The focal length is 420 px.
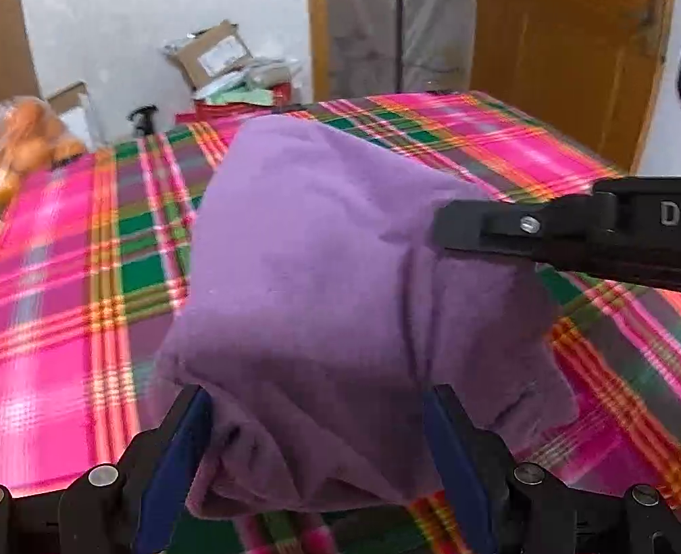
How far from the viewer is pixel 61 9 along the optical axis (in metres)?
0.901

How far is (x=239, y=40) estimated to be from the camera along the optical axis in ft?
3.547

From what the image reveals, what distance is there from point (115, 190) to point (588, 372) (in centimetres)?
46.7

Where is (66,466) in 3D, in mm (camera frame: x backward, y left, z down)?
(-175, 149, 104)

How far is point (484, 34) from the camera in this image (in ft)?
5.103

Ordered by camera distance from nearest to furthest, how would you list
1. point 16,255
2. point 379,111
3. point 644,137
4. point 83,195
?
point 16,255, point 83,195, point 379,111, point 644,137

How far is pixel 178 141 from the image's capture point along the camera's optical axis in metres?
0.497

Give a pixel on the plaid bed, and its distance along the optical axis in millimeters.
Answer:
(56, 346), 238 millimeters

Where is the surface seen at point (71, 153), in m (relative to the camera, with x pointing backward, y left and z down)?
(-0.640, 0.502, -0.235)

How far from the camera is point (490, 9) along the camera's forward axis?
144.9 centimetres

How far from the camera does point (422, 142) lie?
475mm

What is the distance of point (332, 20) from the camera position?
57.32 inches

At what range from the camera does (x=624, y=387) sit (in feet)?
0.697

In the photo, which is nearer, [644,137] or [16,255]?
[16,255]

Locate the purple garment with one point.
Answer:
[326,292]

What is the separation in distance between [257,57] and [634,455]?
129.4 centimetres

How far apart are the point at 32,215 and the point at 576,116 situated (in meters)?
1.462

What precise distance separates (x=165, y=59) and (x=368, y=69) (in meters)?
0.870

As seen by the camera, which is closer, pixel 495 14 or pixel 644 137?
pixel 644 137
